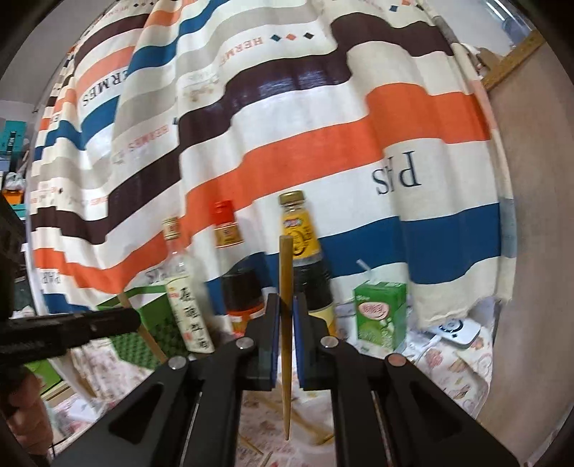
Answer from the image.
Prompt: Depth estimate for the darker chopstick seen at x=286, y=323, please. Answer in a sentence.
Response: In this image, the depth of the darker chopstick seen at x=286, y=323 is roughly 11.6cm.

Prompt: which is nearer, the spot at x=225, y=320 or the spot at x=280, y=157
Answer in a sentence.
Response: Weighing the spot at x=225, y=320 against the spot at x=280, y=157 for camera distance, the nearer is the spot at x=280, y=157.

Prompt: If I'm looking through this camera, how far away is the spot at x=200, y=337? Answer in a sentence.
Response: Judging by eye, the spot at x=200, y=337 is 32.1cm from the camera.

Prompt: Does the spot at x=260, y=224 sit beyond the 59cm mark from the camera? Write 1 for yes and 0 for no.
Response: 0

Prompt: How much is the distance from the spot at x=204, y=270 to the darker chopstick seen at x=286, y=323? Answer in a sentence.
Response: A straight line from the spot at x=204, y=270 to the darker chopstick seen at x=286, y=323 would be 25.7cm long.

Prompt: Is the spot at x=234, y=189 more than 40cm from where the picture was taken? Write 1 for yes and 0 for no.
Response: 0

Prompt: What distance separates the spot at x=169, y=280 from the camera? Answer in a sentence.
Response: The camera sees the spot at x=169, y=280 at a depth of 31.6cm.

